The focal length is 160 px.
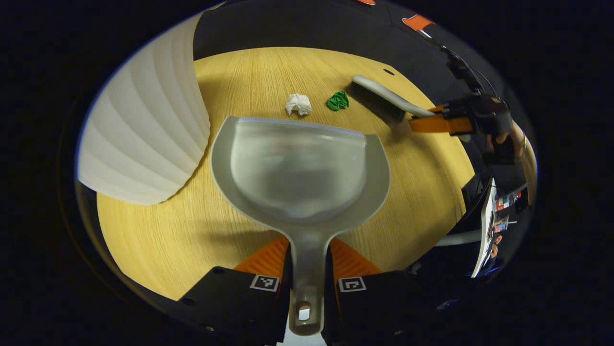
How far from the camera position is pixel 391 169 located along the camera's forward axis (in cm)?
20.1

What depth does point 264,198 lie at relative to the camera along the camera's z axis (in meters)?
0.149

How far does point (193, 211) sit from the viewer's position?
0.398 feet

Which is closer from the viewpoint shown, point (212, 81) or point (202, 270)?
point (202, 270)

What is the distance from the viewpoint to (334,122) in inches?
8.25

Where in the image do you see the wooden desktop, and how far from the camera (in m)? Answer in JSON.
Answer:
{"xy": [422, 192], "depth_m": 0.199}

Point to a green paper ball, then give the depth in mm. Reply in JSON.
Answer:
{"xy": [338, 101], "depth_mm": 212}

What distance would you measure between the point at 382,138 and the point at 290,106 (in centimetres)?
15.4

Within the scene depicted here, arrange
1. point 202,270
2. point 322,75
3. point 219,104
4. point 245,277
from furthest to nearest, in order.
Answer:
point 322,75, point 219,104, point 202,270, point 245,277

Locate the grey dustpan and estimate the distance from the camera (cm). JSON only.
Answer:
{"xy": [300, 168], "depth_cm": 16.6}

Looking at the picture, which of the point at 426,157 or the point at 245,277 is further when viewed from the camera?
the point at 426,157

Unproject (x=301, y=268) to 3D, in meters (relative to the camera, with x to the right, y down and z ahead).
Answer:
(-0.004, 0.075, 0.090)

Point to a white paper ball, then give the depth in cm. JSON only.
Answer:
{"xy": [298, 104], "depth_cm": 17.8}

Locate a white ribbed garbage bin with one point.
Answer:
[144, 129]

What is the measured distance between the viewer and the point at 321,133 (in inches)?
6.72

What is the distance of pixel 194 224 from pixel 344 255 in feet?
0.466

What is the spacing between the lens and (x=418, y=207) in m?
0.185

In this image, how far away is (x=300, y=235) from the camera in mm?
110

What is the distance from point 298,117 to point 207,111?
0.136 m

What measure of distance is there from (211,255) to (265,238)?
63mm

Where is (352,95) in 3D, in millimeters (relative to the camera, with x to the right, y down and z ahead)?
(90, -176, 252)

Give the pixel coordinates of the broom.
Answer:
(383, 98)

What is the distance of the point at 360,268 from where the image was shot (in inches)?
3.06
